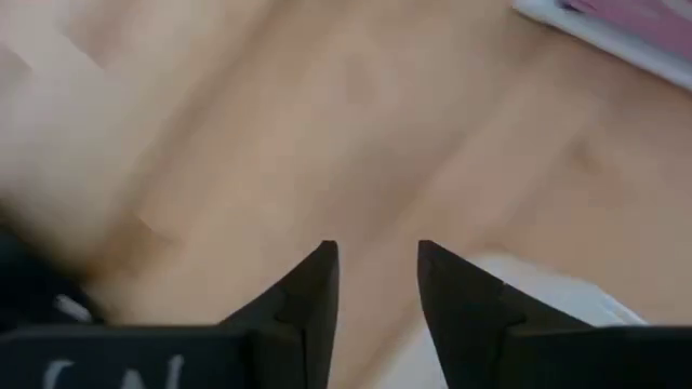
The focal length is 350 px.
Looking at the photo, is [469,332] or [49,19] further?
[49,19]

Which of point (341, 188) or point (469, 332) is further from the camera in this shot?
point (341, 188)

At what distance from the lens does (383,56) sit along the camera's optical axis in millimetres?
203

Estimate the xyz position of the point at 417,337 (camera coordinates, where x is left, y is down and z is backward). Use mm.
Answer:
(-44, 89, -222)

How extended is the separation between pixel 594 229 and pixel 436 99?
0.405ft

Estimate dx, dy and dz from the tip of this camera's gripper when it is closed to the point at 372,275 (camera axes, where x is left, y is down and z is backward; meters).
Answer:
(-0.005, 0.029, -0.109)

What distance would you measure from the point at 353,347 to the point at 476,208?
0.385 ft

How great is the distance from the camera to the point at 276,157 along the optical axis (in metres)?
0.212

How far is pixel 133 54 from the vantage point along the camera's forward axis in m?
0.208

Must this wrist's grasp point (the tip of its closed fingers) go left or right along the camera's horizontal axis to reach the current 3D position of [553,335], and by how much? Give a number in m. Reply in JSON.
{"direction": "right", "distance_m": 0.018}

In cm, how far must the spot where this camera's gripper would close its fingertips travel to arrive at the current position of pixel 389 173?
10.7

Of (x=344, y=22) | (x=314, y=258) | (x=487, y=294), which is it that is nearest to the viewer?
(x=487, y=294)

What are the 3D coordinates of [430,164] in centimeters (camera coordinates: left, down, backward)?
(-4.9, -2.0, -20.9)

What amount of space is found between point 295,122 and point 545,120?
14.7 cm

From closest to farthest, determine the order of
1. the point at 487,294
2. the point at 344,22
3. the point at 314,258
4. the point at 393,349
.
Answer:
the point at 487,294
the point at 314,258
the point at 344,22
the point at 393,349

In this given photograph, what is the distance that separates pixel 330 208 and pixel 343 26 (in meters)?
0.106

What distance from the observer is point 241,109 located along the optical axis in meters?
0.210

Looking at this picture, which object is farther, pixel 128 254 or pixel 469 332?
pixel 128 254

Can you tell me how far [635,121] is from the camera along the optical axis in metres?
0.201

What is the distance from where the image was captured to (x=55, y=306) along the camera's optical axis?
0.206 metres

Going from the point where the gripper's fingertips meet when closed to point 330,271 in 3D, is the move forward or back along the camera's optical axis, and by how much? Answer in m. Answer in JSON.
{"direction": "back", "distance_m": 0.027}

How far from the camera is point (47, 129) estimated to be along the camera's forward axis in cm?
21.6

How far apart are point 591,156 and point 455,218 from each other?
0.286 feet

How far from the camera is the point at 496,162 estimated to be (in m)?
0.207

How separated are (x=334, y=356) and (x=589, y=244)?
17.3 centimetres

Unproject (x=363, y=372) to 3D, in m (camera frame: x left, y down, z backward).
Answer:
(-0.010, 0.113, -0.226)

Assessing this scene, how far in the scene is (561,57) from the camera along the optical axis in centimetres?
19.8
